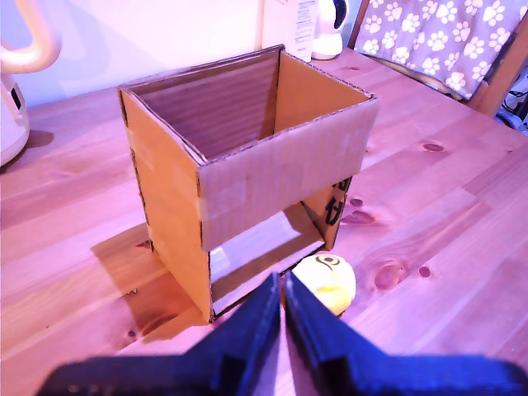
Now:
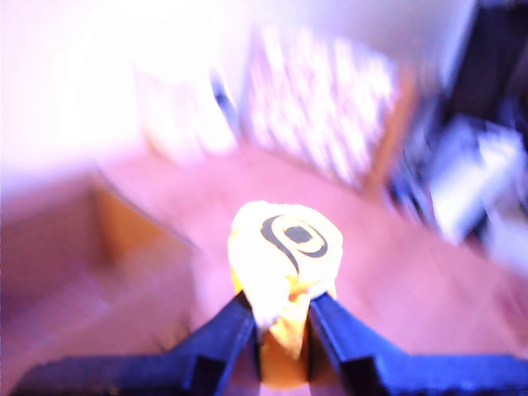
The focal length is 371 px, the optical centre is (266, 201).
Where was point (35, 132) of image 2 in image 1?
[166, 32]
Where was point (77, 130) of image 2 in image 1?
[199, 34]
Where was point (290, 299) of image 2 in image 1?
moved
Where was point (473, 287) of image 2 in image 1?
out of view
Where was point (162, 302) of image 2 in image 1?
[341, 150]
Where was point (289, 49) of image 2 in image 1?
out of view
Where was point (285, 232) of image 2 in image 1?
moved
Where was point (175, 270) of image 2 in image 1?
[357, 122]
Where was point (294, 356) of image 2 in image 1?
moved
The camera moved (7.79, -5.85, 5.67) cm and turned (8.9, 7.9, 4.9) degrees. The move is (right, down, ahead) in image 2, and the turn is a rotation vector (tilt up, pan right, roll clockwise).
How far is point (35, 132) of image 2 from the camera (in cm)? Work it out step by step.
In image 1: (166, 32)
Lens distortion: small
Corrected for the turn = (166, 32) rotated by (-8.9, -7.9, -4.9) degrees = (104, 102)
Disparity in x = 104 − 35 = 69 px
Pixels from centre = 104 − 266 = -162 px
Depth = (focal length × move right − pixels from centre × move ahead) ÷ disparity = (371 × 7.79 − (-162) × 5.67) ÷ 69 = (2890.09 − (-918.54)) ÷ 69 = 3808.63 ÷ 69 = 55.2 cm
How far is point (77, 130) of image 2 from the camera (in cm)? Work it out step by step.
In image 1: (199, 34)
Lens distortion: small
Corrected for the turn = (199, 34) rotated by (-8.9, -7.9, -4.9) degrees = (138, 103)
Disparity in x = 138 − 77 = 61 px
Pixels from centre = 138 − 266 = -128 px
Depth = (focal length × move right − pixels from centre × move ahead) ÷ disparity = (371 × 7.79 − (-128) × 5.67) ÷ 61 = (2890.09 − (-725.76)) ÷ 61 = 3615.85 ÷ 61 = 59.3 cm
